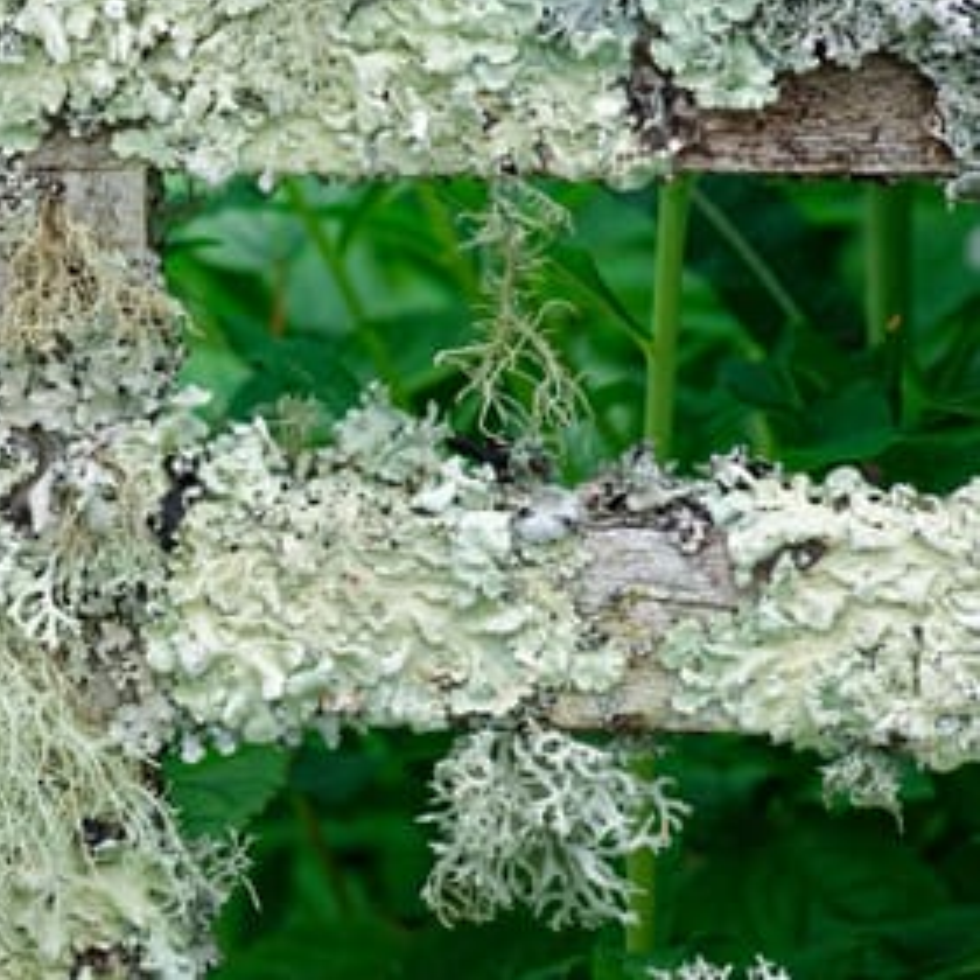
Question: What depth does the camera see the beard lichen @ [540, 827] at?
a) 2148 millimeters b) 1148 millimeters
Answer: b

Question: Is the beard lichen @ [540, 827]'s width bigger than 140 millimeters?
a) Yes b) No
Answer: b

